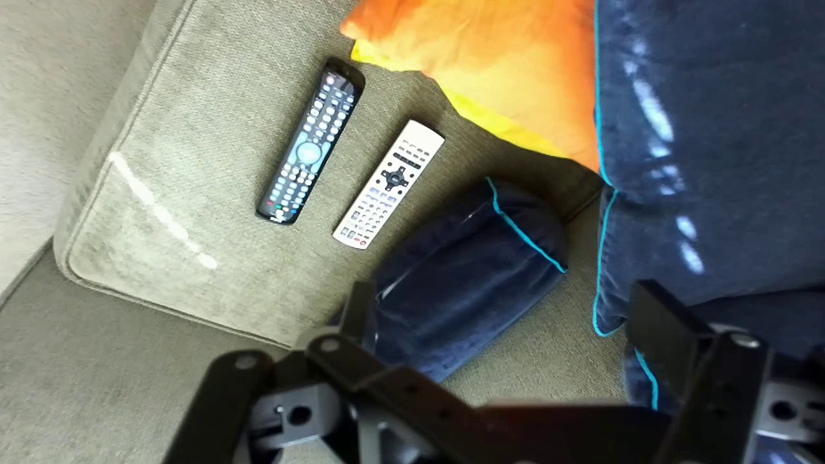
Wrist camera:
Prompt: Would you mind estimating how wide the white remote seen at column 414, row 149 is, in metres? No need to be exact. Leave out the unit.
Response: 0.05

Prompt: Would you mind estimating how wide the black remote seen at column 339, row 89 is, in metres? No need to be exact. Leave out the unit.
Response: 0.05

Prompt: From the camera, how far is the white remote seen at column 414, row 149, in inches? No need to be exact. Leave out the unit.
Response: 22

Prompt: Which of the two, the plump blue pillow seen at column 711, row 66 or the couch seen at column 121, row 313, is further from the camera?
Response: couch

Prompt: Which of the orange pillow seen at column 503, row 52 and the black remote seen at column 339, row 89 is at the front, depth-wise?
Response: orange pillow

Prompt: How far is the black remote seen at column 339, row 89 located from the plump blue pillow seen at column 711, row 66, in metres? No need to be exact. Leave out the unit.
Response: 0.35

